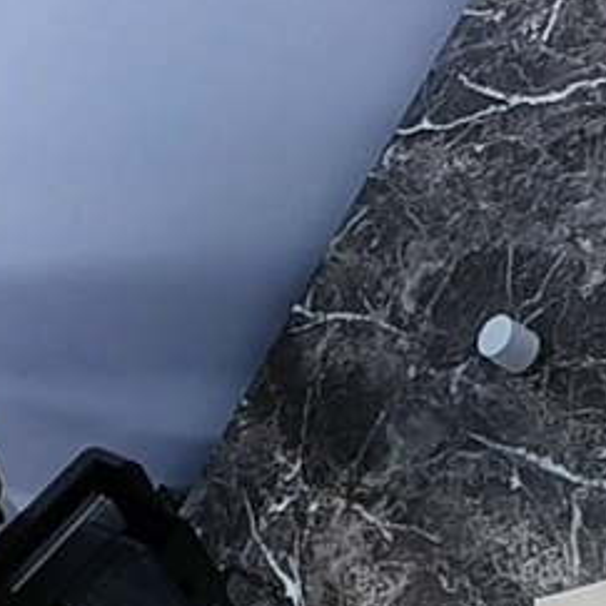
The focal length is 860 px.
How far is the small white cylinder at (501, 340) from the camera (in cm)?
45.2
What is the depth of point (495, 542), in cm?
38.8
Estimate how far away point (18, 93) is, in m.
0.587
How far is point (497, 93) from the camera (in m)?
0.576
